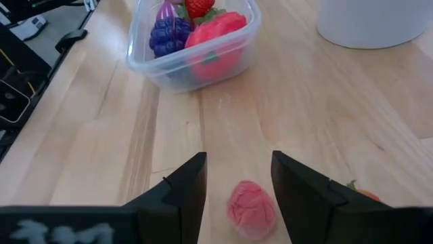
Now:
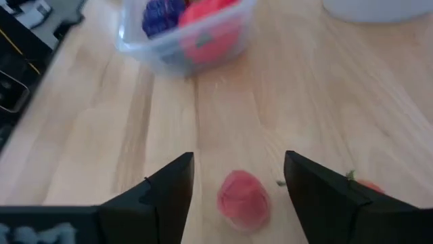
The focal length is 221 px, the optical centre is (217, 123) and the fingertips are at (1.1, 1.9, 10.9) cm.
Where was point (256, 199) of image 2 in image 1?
[264, 208]
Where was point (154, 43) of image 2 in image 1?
[161, 60]
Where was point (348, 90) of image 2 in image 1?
[344, 108]
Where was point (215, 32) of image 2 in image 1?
[221, 52]
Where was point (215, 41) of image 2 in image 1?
[220, 59]
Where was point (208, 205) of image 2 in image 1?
[216, 215]
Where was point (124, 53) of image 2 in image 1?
[133, 68]
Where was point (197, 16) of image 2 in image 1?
[205, 36]
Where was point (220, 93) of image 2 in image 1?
[225, 107]
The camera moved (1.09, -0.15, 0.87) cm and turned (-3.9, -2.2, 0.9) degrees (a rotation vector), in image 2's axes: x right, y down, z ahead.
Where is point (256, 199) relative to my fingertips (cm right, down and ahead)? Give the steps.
Same point in image 1: (264, 208)
Lens distortion: small
Without the rotation = (264, 208) rotated by (3.9, 2.2, -0.9) degrees = (273, 191)
Shift in x = 273 - 256 = 17 px
Pixels from centre = 273 - 217 = 56 px
Depth = (focal length · move right - pixels from centre · move ahead) / shift = (221 · 1.09 - 56 · 0.87) / 17 = (240.89 - 48.72) / 17 = 192.17 / 17 = 11.3 cm
Right of the camera = (x - centre x) · depth / focal length = (256 - 217) · 11.3 / 221 = 2.0 cm
Down from the camera = (y - centre y) · depth / focal length = (199 - 123) · 11.3 / 221 = 3.9 cm
From the fingertips = (right, down, depth) - fingertips = (2.0, 3.9, 11.3) - (1.1, 1.9, 10.9) = (0.9, 2.0, 0.4) cm
Would the fingertips close on that exact spot? no
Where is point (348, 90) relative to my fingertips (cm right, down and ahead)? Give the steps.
Same point in image 1: (344, 108)
Lens distortion: small
Without the rotation = (344, 108) rotated by (3.9, 2.2, -0.9) degrees = (356, 90)
Shift in x = 356 - 348 = 8 px, too small to triangulate
Estimated depth ≈ 14.9 cm
Right of the camera ≈ 9.0 cm
Down from the camera ≈ -2.2 cm
From the fingertips = (right, down, depth) - fingertips = (9.0, -2.2, 14.9) - (1.1, 1.9, 10.9) = (7.9, -4.1, 4.0) cm
Would the fingertips close on that exact spot? no
